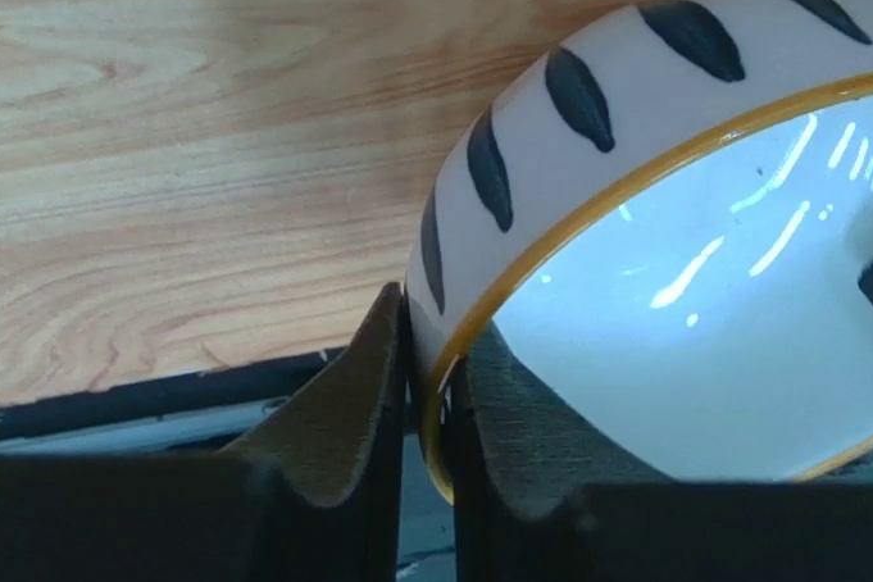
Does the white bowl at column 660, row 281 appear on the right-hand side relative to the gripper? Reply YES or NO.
YES.
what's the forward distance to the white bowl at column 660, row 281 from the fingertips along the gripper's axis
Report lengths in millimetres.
13
